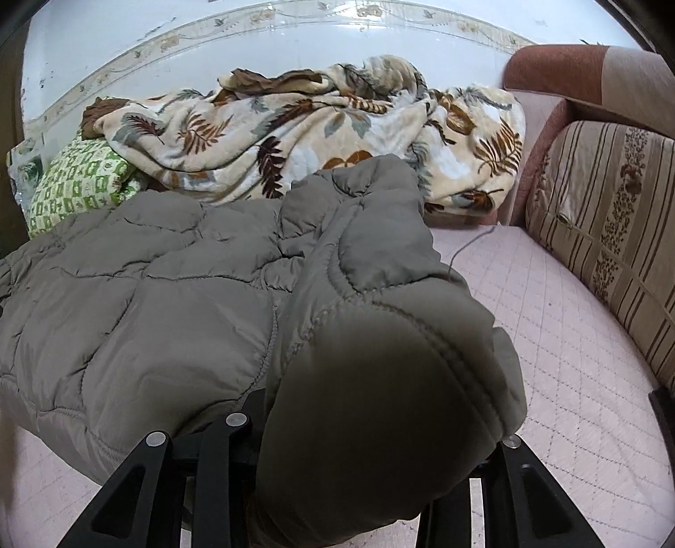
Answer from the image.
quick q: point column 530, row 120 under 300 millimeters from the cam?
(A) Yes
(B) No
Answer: (B)
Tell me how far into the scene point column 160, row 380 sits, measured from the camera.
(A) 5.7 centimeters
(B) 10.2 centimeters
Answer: (B)
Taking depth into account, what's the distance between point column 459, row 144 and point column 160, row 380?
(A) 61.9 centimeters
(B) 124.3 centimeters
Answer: (A)
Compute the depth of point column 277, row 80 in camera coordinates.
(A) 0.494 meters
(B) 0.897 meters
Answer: (A)
